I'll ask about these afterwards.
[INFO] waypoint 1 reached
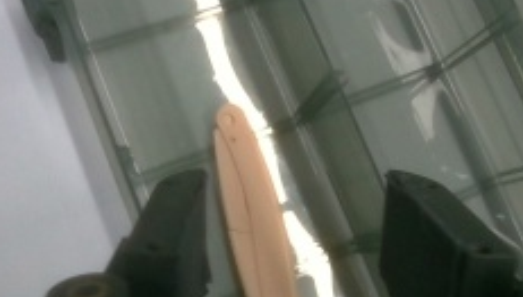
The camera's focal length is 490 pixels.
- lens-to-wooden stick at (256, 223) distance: 16 centimeters
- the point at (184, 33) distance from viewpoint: 18 centimeters
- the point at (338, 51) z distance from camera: 19 centimeters
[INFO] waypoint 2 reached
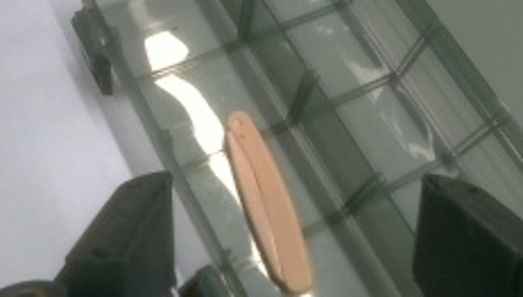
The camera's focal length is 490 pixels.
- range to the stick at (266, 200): 20 centimeters
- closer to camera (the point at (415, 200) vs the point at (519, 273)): the point at (519, 273)
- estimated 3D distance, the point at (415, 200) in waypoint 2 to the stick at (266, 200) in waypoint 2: 7 centimeters
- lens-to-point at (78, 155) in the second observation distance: 21 centimeters
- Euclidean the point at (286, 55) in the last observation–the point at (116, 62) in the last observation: 7 centimeters
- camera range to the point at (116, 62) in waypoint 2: 19 centimeters
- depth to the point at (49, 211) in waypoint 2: 20 centimeters
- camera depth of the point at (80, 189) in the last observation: 20 centimeters
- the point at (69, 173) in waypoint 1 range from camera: 16 centimeters
